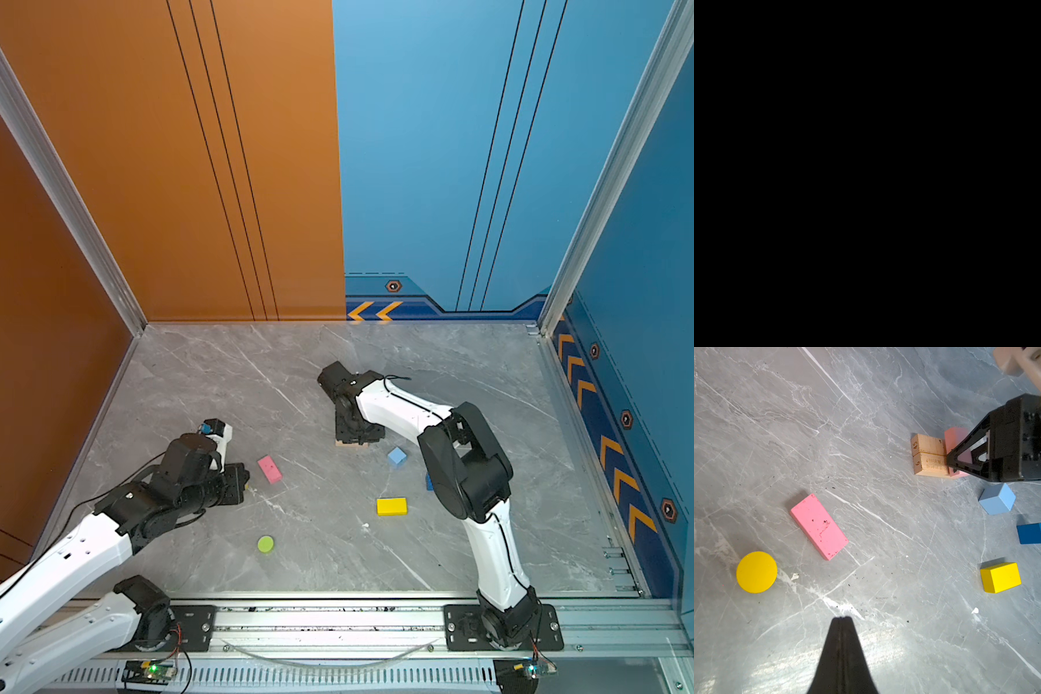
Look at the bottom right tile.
The yellow cylinder at (757, 571) is at a depth of 14.4cm.
Of the pink bar at (955, 437) and the point at (755, 371), the camera is farther from the pink bar at (955, 437).
The point at (1014, 455) lies at roughly 18.5cm from the camera.
Along the camera's viewing axis, the point at (934, 655) is 24.7cm out.
The Euclidean distance from the yellow cylinder at (757, 571) to the pink bar at (955, 437) measures 28.5cm.
